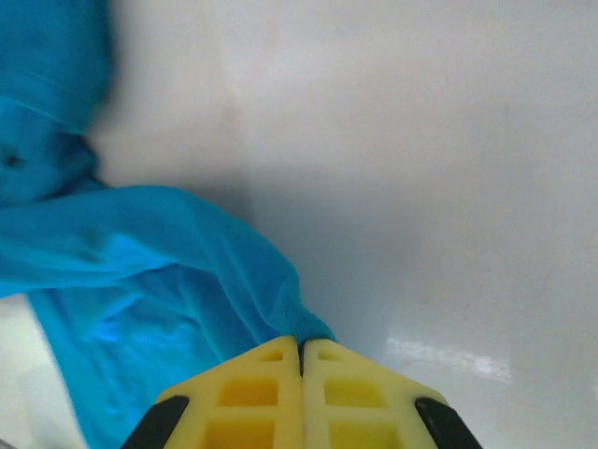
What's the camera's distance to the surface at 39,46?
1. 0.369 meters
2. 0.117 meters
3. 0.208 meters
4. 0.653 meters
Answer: 3
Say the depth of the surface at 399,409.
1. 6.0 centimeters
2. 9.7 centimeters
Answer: 1
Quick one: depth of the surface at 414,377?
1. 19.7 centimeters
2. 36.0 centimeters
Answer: 1
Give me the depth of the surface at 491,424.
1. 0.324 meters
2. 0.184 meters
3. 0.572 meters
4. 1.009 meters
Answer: 2
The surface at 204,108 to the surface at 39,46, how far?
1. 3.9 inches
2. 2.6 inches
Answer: 1
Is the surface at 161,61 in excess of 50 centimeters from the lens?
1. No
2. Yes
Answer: 1
